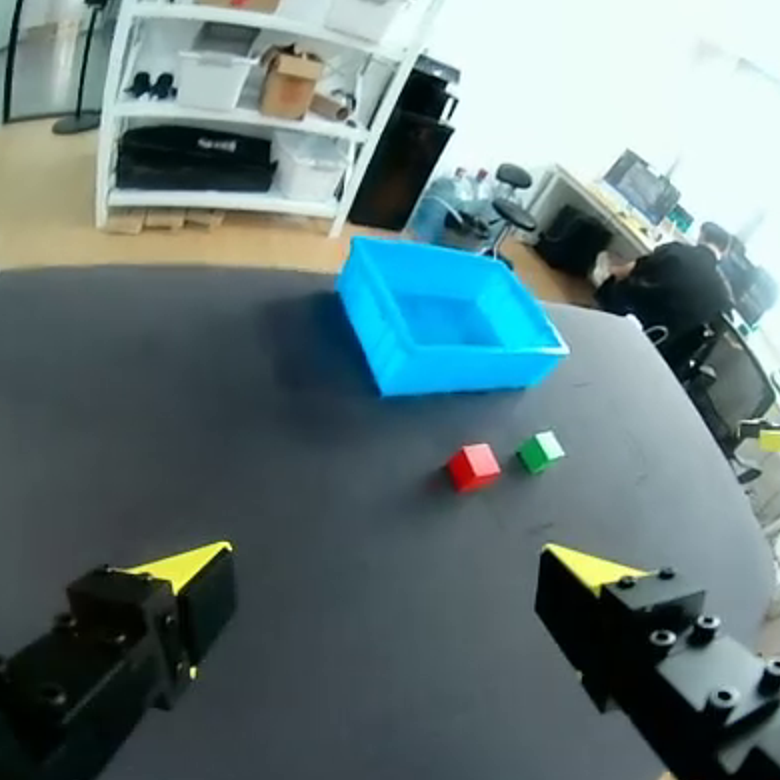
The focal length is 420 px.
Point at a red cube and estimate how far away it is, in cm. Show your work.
Position in the image: (475, 469)
Edges: (450, 475), (495, 458)
Size in the image = √((495 - 450)² + (475 - 458)²) = 48 px
Actual size ≈ 4.2 cm
Distance = focal length × actual size / size in the image = 420 × 4.2 / 48 = 36.8 cm
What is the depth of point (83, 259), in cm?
123.1
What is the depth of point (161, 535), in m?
0.239
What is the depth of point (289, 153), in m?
1.585
